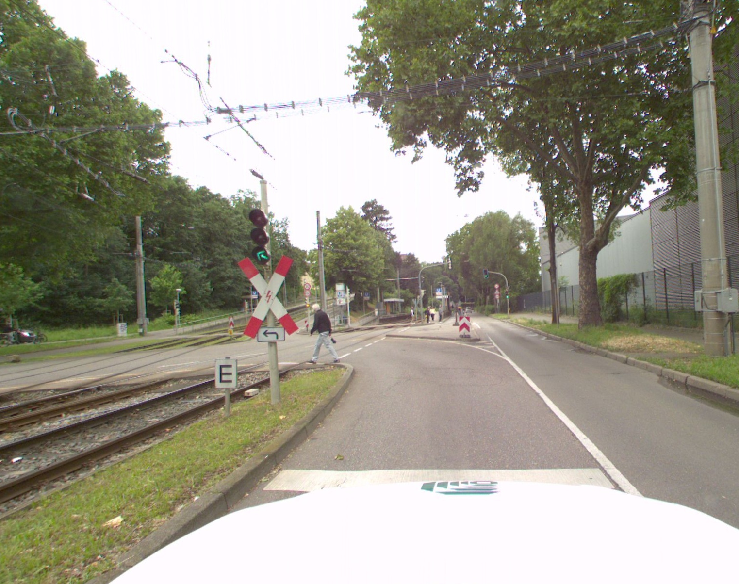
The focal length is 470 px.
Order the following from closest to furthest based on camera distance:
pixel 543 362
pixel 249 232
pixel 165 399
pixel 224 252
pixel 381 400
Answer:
pixel 381 400, pixel 165 399, pixel 543 362, pixel 224 252, pixel 249 232

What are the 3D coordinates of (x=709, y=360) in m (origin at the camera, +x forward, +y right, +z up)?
(8.75, 7.13, -1.41)

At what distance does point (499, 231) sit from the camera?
6612 centimetres

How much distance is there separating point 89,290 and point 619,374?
59.7 m

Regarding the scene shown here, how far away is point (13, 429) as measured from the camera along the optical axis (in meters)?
9.12

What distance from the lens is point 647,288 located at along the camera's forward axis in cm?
2059

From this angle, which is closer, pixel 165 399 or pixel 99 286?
pixel 165 399

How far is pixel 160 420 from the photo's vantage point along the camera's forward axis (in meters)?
8.65

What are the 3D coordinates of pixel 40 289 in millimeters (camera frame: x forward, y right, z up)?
(53631, -31810, 155)

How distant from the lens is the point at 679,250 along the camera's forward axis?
74.6 ft

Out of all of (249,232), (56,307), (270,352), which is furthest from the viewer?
(249,232)

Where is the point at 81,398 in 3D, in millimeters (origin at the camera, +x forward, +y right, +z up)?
(12533, -6617, -2509)

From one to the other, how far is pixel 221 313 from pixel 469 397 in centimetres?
6426

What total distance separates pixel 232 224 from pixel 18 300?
3064 cm

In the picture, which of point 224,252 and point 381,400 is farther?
point 224,252

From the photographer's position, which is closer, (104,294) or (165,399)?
(165,399)

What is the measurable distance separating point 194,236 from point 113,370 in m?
50.4

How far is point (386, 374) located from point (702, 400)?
21.5ft

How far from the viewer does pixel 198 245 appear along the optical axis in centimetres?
6958

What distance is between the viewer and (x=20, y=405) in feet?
36.4

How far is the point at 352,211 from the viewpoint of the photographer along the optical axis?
61522mm

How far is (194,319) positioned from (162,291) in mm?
4465

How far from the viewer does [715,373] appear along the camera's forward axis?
7.43 m
